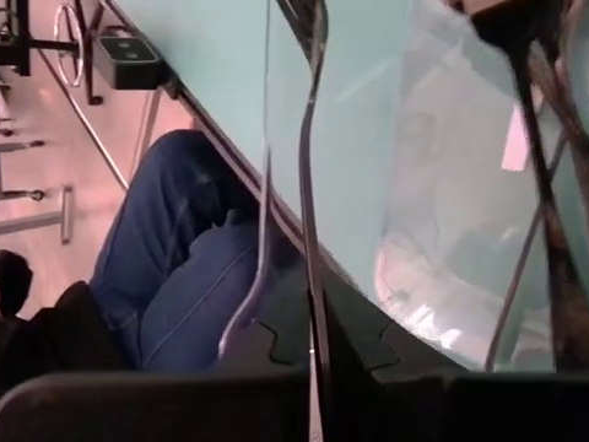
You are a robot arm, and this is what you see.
What is the depth value of the spot at pixel (150, 199)? Reply in plain English. -> The picture puts the spot at pixel (150, 199) at a depth of 0.612 metres.
What is the depth value of the spot at pixel (134, 224)? Reply in plain English. -> The picture puts the spot at pixel (134, 224) at a depth of 0.640 metres.
What is the depth value of the spot at pixel (384, 87)? Reply in plain English. -> The picture puts the spot at pixel (384, 87) at a depth of 0.218 metres.
What is the depth value of the spot at pixel (120, 131)? Reply in plain English. -> The picture puts the spot at pixel (120, 131) at a depth of 2.357 metres.
What is the depth value of the spot at pixel (134, 197)? Reply in plain English. -> The picture puts the spot at pixel (134, 197) at a depth of 0.644 metres.
